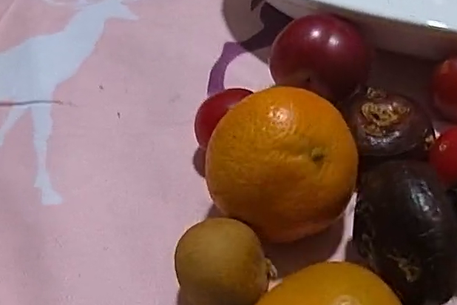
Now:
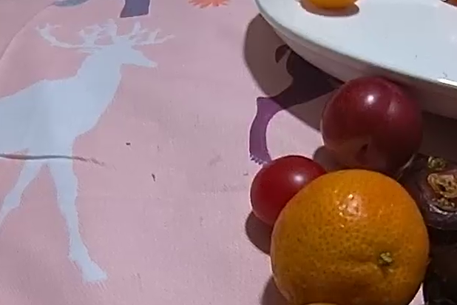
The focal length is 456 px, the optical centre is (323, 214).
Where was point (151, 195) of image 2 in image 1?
[114, 130]
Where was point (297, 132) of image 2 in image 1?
[257, 72]
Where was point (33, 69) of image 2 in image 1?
[29, 26]
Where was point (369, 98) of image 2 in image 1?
[313, 33]
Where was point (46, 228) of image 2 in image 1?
[20, 162]
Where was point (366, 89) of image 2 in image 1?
[312, 24]
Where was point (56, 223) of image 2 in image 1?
[29, 157]
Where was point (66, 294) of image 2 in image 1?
[27, 216]
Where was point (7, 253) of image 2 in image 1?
out of view
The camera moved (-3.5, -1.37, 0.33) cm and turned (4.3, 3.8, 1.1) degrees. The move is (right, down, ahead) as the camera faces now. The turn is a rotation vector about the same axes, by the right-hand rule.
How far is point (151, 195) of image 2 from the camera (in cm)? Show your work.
Same point in image 1: (114, 130)
Lens distortion: too large to triangulate
Estimated depth ~ 17.5 cm
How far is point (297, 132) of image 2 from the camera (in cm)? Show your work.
Same point in image 1: (257, 72)
Lens distortion: too large to triangulate
Estimated depth ~ 20.9 cm
